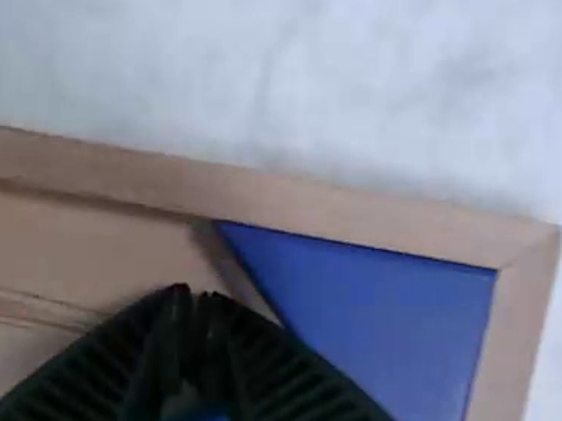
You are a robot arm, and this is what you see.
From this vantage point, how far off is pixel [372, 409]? 9.5 cm
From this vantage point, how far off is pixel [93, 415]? 9.2 cm
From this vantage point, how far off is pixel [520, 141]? 11.8 cm
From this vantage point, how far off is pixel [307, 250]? 11.3 cm
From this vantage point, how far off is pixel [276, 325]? 11.2 cm
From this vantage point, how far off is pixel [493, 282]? 11.6 cm
